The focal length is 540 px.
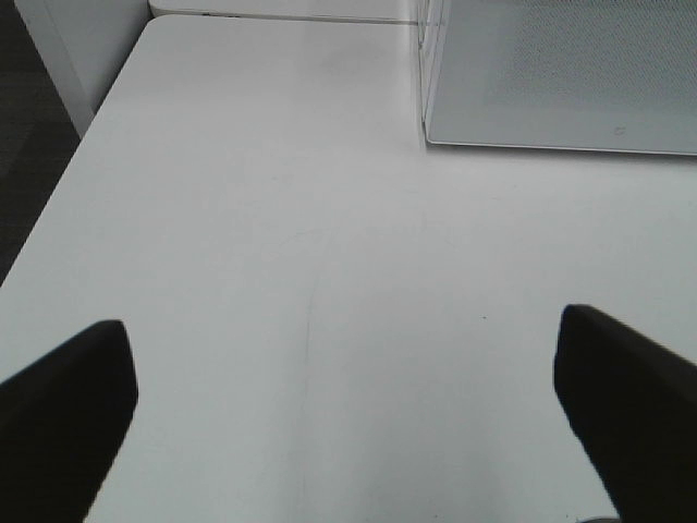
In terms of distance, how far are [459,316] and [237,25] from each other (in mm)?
484

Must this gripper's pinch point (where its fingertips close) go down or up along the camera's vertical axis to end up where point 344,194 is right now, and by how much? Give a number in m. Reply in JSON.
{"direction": "up", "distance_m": 0.072}

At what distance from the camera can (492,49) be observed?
44.5 centimetres

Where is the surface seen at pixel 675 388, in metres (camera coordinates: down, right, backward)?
(0.023, 0.051, -0.084)

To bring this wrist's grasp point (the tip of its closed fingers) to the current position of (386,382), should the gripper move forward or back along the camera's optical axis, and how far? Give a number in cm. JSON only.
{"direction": "forward", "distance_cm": 26.4}

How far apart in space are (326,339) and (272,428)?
0.075 meters

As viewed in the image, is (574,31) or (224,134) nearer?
(574,31)

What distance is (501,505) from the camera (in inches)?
13.22

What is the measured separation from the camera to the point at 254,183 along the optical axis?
1.676ft

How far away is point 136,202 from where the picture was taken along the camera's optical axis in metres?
0.495

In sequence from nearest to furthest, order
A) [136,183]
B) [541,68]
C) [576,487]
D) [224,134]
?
[576,487] < [541,68] < [136,183] < [224,134]

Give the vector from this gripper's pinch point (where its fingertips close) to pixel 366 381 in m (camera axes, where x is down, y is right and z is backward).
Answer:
(0.071, 0.014, -0.264)

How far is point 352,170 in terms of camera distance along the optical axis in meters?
0.524

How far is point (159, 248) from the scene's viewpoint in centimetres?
46.1

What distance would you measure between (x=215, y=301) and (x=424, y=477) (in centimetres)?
20.2

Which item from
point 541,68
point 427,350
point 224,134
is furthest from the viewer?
point 224,134

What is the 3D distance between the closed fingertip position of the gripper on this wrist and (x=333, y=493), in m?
0.253

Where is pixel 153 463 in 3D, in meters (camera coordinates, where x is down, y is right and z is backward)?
(0.145, -0.125, -0.350)

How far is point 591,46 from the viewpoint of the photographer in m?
0.441

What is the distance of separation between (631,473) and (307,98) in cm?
54.4

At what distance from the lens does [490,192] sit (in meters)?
0.505

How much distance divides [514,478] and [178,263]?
0.985 ft

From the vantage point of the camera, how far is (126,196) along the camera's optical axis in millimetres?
500

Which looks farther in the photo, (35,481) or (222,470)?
(222,470)

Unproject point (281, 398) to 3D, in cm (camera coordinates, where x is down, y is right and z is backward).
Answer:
(11.2, -4.5, -37.7)

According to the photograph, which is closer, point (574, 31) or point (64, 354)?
point (64, 354)

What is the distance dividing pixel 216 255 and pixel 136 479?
180mm
